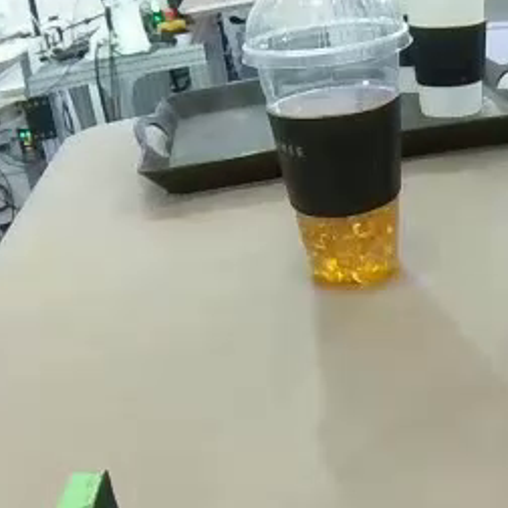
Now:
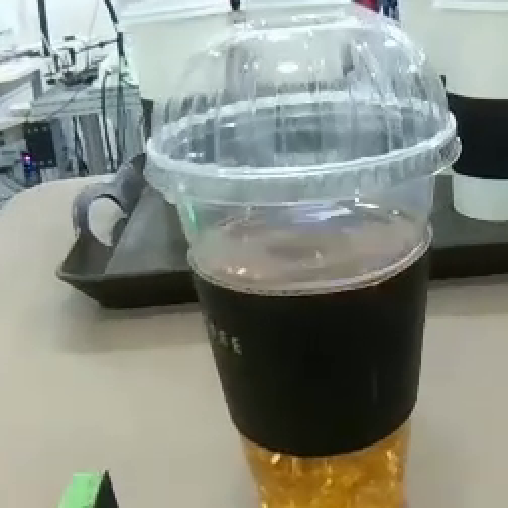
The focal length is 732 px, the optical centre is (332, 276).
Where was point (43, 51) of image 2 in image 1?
[33, 31]
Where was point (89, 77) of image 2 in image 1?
[80, 52]
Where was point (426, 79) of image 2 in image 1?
[392, 5]
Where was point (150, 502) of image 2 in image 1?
[237, 284]
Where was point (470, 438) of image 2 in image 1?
[439, 234]
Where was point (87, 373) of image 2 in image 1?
[172, 230]
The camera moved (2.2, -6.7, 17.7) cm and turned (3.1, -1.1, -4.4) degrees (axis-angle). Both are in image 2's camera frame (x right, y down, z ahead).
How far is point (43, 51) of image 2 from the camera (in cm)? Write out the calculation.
In image 1: (33, 31)
Lens distortion: too large to triangulate
Estimated depth ~ 226.9 cm
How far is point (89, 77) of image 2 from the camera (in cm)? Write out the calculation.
In image 1: (80, 52)
Lens distortion: too large to triangulate
Estimated depth ~ 225.4 cm
